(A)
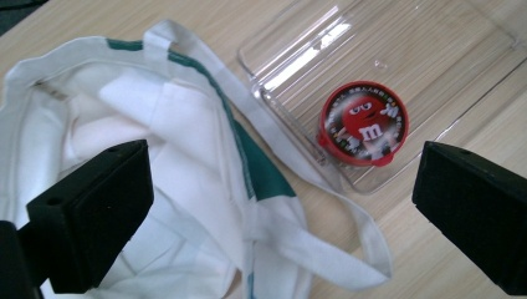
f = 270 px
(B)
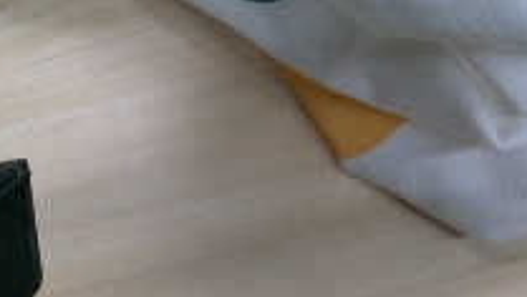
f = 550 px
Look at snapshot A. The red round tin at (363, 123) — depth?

Roughly 19.9 centimeters.

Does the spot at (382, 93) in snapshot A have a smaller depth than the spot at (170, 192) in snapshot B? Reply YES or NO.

NO.

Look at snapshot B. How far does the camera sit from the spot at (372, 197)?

Roughly 16.9 centimeters.

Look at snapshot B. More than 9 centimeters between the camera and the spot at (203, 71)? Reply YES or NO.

YES.

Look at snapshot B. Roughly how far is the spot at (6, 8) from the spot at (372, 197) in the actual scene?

Roughly 13.8 centimeters.

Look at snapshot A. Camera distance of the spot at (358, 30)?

Roughly 30.2 centimeters.

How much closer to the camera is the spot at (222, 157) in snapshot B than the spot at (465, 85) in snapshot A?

10.9 centimeters.

